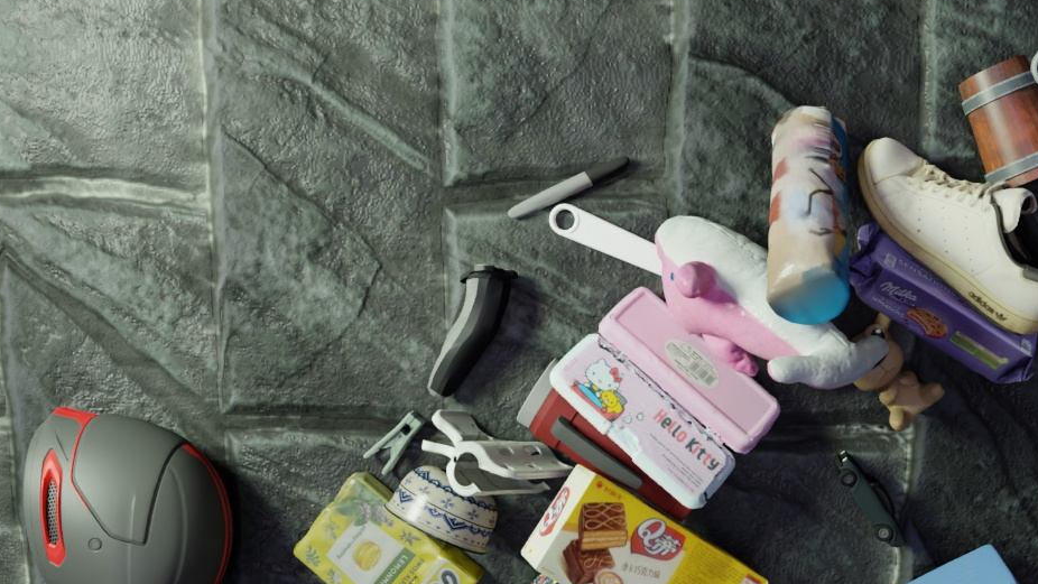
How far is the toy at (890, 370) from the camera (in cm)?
102.2
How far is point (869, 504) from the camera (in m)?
1.046
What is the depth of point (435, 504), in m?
1.043
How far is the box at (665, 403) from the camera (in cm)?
102.3
